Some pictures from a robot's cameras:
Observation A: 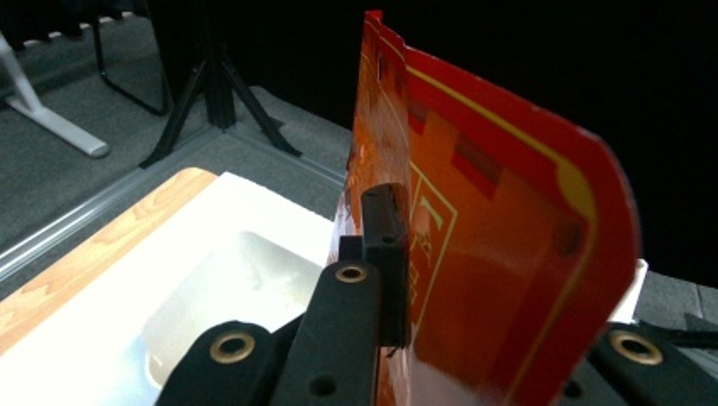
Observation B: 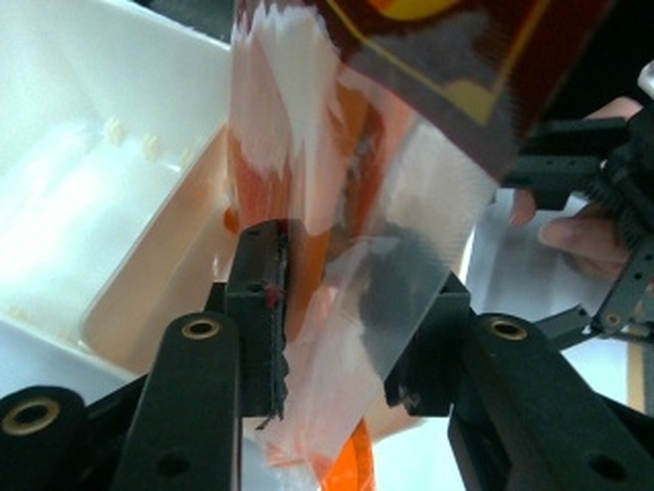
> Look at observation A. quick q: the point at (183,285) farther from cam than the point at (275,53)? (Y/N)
N
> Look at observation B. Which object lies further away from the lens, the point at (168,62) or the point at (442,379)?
the point at (168,62)
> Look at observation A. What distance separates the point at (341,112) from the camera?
140 cm
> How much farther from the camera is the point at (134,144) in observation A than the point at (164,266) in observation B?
117 cm
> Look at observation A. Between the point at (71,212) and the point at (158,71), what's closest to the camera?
the point at (71,212)
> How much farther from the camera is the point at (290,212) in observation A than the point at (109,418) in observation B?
42 cm
